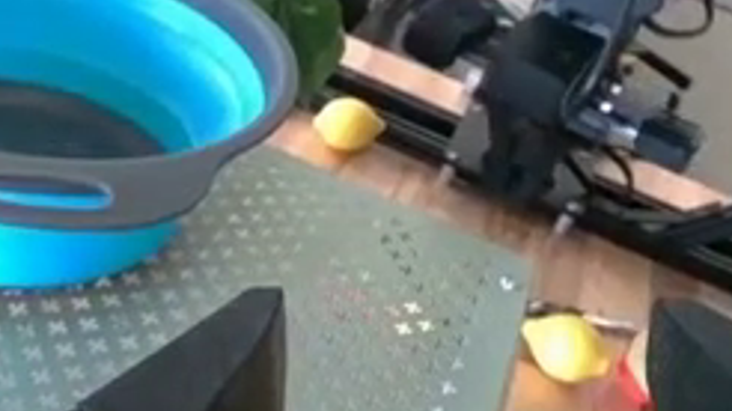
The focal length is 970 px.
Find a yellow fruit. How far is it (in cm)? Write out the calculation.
Location: (572, 358)
Opposite edges: (547, 317), (588, 379)
Size in the image = √((588 − 547)² + (379 − 317)²) = 74 px
Real size ≈ 4.7 cm
Depth = focal length × real size / size in the image = 970 × 4.7 / 74 = 61.6 cm
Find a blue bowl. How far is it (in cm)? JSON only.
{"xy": [25, 81], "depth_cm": 43.2}
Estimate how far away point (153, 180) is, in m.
0.29
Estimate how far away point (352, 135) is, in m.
0.78
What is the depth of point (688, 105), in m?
3.15
